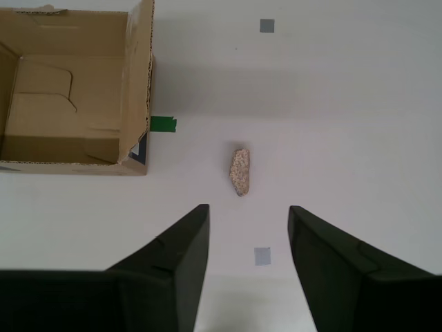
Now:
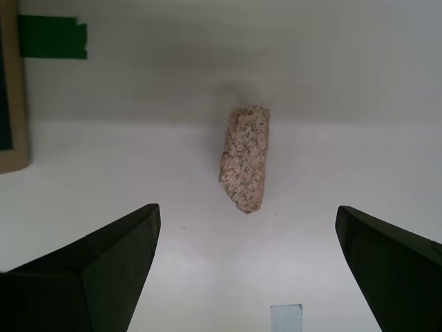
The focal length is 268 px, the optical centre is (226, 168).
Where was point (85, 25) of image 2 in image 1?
[176, 119]
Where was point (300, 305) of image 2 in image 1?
[269, 248]
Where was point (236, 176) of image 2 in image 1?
[235, 174]
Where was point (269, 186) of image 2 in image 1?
[252, 186]
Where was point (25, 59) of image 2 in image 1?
[151, 132]
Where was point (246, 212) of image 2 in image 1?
[241, 194]
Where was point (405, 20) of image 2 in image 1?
[307, 117]
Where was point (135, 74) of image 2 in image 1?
[195, 138]
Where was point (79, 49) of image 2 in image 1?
[172, 128]
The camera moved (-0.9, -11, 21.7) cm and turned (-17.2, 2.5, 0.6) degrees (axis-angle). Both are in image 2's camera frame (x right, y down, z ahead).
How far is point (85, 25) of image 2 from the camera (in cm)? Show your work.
Same point in image 1: (176, 119)
Lens distortion: small
Without the rotation = (176, 119) rotated by (17.2, -2.5, -0.6) degrees = (156, 28)
Disparity in x = 156 − 85 = 71 px
Pixels from centre = 156 − 226 = -70 px
Depth = (focal length × move right − pixels from centre × move ahead) / disparity = (268 × (-0.9) − (-70) × 21.7) / 71 = (-241.2 − (-1519)) / 71 = 1277.8 / 71 = 18.0 cm
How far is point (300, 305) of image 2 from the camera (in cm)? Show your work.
Same point in image 1: (269, 248)
Lens distortion: small
Without the rotation = (269, 248) rotated by (17.2, -2.5, -0.6) degrees = (256, 165)
Disparity in y = 165 − 305 = -140 px
Pixels from centre = 165 − 168 = -3 px
Depth = (focal length × move down − pixels from centre × move ahead) / disparity = (268 × (-11) − (-3) × 21.7) / (-140) = (-2948 − (-65.1)) / (-140) = -2882.9 / (-140) = 20.6 cm
